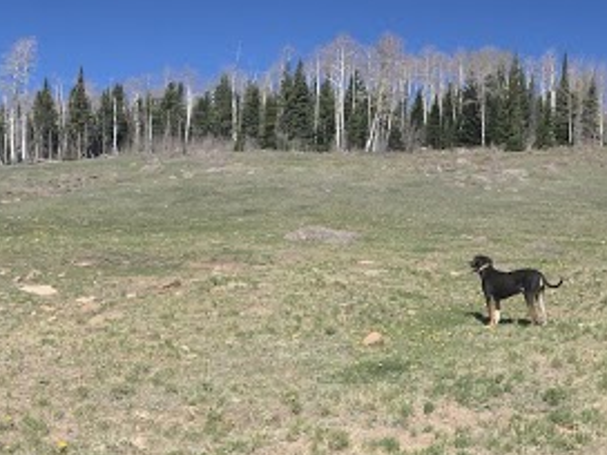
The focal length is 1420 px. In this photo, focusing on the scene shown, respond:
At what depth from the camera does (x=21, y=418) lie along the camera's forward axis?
18.5 metres

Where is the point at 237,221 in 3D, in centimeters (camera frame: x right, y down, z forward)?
(-280, -19, 5612)

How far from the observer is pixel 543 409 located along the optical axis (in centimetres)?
1951

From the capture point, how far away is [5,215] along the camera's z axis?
5891cm

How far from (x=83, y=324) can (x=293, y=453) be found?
30.0 ft

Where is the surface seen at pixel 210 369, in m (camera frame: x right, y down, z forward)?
(-1.51, 2.21, 21.86)

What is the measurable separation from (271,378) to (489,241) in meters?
26.6

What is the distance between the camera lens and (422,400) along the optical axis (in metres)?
19.9

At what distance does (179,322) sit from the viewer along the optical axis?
2575 centimetres

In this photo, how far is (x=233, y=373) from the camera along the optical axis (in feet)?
70.8

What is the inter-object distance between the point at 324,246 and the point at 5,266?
10.2 meters

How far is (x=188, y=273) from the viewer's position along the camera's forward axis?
33.2 m

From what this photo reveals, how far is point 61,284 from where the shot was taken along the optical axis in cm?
3117

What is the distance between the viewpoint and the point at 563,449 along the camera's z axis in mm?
17485

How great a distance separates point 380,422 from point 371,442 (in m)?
1.06

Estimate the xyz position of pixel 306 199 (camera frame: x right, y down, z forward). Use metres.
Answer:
(-0.10, -1.26, 66.97)

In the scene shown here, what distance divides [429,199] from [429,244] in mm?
23115
